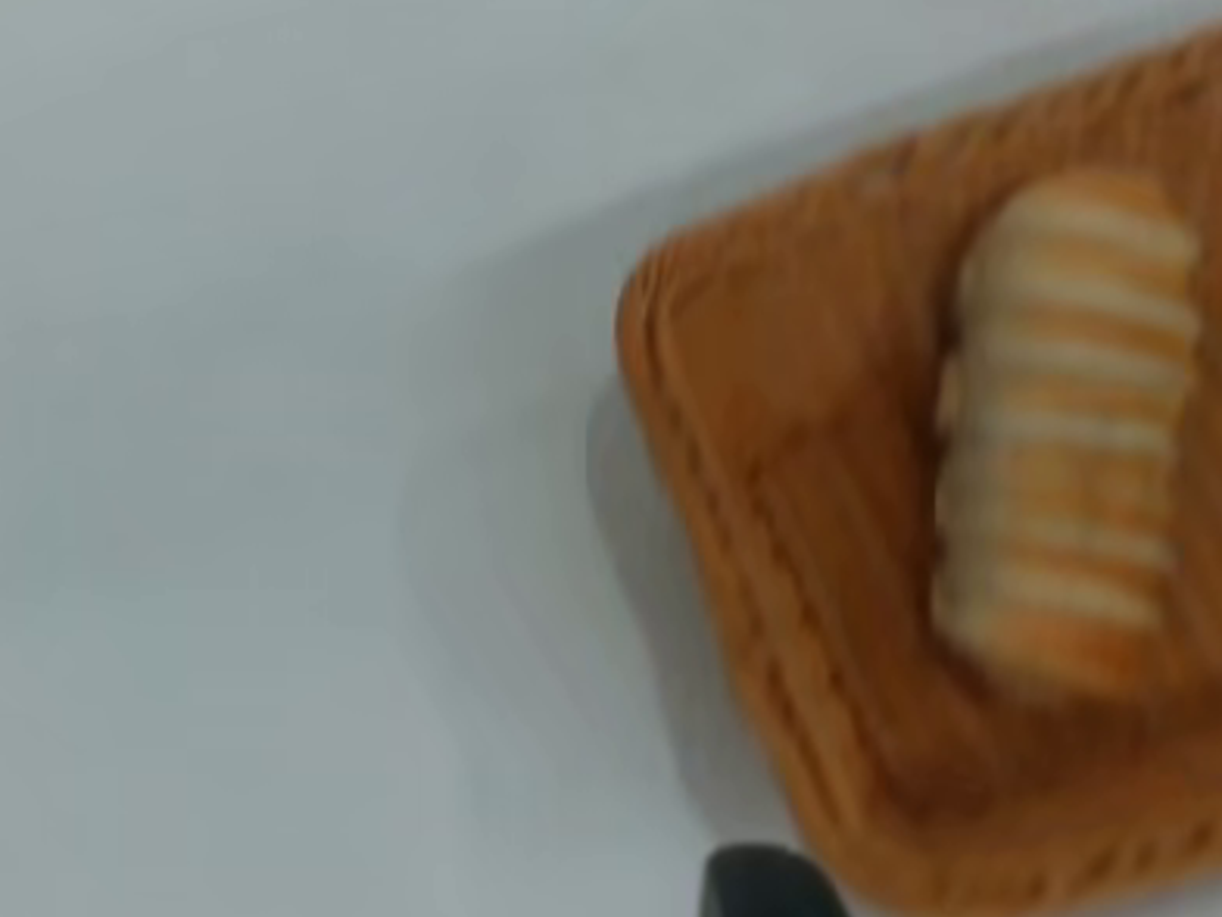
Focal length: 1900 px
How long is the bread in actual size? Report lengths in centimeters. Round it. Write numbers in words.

Fifteen centimetres

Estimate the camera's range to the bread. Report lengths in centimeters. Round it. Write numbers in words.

Fifty-one centimetres

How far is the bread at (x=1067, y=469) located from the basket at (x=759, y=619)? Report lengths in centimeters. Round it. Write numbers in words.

Ten centimetres

